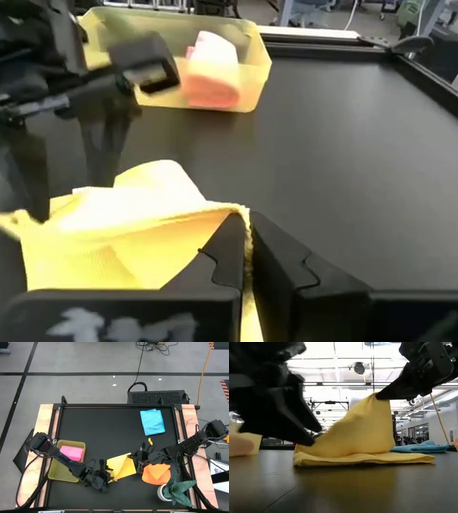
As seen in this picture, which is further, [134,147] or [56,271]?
[134,147]

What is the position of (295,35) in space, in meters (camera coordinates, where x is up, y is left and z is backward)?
(0.272, -0.132, -0.626)

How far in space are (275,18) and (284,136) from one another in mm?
2876

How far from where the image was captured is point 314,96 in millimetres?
470

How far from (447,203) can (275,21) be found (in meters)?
2.869

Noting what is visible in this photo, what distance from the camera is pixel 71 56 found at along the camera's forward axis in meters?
0.207

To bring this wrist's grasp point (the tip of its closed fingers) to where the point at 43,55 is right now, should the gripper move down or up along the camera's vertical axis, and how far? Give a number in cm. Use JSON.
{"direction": "up", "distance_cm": 9.3}

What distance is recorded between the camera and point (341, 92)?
492 millimetres

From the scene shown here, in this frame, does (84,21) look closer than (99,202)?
No

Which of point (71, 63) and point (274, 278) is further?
point (71, 63)

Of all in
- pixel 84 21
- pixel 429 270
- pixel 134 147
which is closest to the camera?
pixel 429 270

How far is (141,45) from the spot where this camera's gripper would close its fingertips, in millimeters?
137

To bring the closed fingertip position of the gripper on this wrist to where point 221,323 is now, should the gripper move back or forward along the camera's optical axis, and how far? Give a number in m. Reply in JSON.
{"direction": "back", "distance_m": 0.074}

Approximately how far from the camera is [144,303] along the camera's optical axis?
0.113ft

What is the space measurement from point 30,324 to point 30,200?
0.665 ft

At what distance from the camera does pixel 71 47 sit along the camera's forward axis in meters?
0.210

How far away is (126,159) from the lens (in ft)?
1.021

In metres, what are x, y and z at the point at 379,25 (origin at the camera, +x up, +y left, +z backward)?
(1.552, -1.588, -3.347)

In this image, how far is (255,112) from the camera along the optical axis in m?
0.413

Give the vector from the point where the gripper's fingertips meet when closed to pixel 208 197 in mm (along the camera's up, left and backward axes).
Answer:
(-5, 24, -178)

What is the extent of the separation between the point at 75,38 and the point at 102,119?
0.219 feet

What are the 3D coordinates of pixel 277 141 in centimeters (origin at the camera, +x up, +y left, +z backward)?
(3.5, -5.7, -37.0)

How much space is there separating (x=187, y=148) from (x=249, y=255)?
0.846 ft

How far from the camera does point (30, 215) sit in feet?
0.667

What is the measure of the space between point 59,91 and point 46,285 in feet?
0.419

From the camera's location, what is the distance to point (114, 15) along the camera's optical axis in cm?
46.7

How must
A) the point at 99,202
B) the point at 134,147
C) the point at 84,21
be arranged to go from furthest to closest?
the point at 84,21, the point at 134,147, the point at 99,202
